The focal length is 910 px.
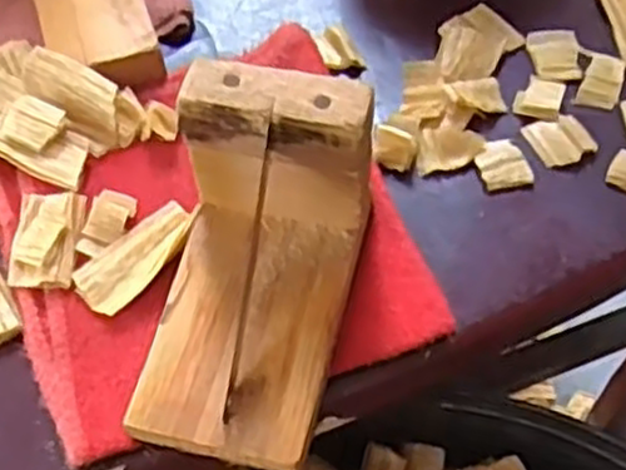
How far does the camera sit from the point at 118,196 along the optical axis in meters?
0.359

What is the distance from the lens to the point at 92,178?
0.363 m

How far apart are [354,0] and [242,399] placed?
20.5 cm

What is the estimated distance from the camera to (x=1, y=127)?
0.365 meters

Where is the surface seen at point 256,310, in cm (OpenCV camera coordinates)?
(-2.0, 2.6, 31.7)

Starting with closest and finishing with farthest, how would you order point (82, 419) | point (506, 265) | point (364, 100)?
point (364, 100) → point (82, 419) → point (506, 265)

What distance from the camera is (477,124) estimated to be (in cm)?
37.6

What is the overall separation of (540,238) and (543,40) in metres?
0.096

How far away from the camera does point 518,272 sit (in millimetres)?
346

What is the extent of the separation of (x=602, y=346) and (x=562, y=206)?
18.7cm

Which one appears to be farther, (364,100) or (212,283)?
(212,283)

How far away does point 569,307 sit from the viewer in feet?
1.143

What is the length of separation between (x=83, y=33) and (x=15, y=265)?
105 millimetres

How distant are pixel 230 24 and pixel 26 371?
0.586ft

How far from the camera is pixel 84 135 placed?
367 millimetres

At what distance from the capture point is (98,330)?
0.333 metres

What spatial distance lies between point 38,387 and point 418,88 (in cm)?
19.1

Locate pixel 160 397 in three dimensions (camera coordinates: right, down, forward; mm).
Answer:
(-51, 55, 304)

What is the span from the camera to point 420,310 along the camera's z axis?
32.8 cm

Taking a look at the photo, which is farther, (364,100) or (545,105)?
(545,105)

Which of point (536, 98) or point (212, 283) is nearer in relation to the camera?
point (212, 283)

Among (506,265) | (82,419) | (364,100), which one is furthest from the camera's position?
(506,265)

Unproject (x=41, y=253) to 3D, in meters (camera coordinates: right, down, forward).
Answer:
(-0.101, 0.007, 0.338)
